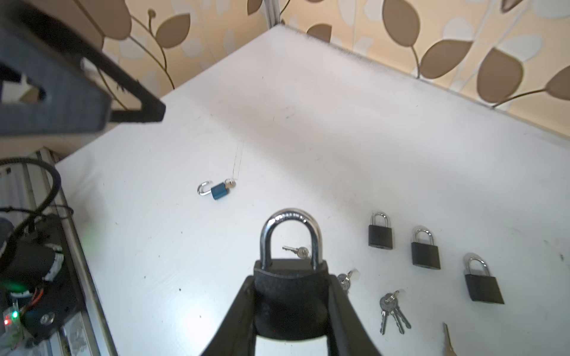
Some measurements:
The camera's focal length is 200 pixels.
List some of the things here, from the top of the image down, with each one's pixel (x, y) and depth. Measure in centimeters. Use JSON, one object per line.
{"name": "blue padlock", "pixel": [221, 190], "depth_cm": 35.8}
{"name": "silver key", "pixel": [389, 304], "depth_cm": 25.6}

